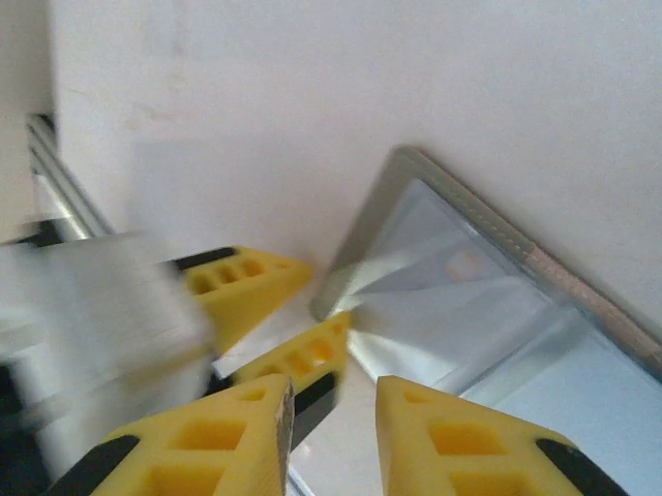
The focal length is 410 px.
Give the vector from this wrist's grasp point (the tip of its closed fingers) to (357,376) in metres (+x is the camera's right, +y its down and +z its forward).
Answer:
(0.013, 0.031, 0.111)

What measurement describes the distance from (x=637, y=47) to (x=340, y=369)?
13.6 centimetres

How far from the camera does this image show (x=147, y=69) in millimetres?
266

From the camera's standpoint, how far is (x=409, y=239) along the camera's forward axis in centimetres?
16.3

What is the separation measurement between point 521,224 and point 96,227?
1.329ft

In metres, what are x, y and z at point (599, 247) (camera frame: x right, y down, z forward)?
(0.080, 0.000, 0.120)

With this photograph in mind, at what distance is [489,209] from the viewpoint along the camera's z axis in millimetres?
138

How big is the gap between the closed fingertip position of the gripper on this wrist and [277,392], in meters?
0.019

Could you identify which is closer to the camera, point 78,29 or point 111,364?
point 111,364

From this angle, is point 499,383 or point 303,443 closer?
point 499,383

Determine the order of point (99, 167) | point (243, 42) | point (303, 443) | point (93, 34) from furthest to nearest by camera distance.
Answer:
point (99, 167) → point (93, 34) → point (303, 443) → point (243, 42)

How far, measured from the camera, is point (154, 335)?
0.088 metres

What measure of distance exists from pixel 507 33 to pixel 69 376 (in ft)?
0.476

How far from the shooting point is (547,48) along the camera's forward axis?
0.115m

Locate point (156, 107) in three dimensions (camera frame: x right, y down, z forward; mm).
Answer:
(-115, -94, 270)

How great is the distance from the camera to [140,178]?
1.032ft

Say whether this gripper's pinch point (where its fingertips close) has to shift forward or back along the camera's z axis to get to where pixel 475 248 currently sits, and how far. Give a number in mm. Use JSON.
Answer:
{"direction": "forward", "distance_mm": 51}

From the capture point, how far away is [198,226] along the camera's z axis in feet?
0.898

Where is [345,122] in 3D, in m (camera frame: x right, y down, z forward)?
(0.007, -0.052, 0.169)

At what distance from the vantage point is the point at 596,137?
11.3 centimetres

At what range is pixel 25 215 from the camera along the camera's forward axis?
1.760 feet

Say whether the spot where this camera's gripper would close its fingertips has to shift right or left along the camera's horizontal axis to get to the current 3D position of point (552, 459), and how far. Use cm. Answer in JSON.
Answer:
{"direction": "right", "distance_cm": 3.1}

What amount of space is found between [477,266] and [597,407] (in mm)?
58

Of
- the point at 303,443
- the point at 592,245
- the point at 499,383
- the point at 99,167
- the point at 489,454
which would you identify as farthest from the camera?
the point at 99,167

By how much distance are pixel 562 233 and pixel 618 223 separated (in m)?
0.015

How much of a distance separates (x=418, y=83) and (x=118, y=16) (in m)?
0.240

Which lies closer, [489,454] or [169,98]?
[489,454]
